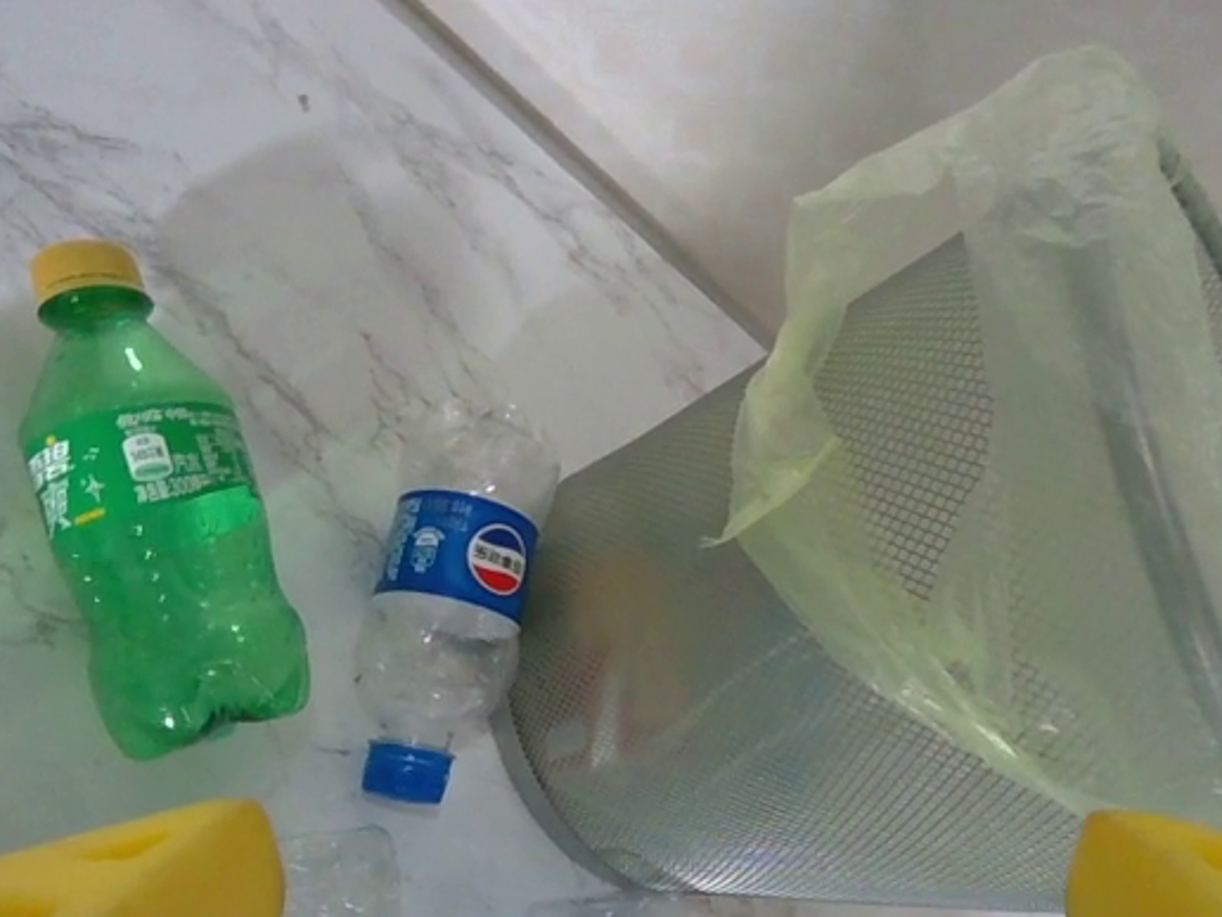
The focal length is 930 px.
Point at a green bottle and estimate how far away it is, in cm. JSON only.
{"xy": [133, 449], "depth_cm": 26.5}
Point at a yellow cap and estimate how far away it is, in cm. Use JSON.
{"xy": [65, 266], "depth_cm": 28.2}
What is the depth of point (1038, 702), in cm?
21.7
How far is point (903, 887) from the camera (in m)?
0.307
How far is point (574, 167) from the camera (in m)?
0.540
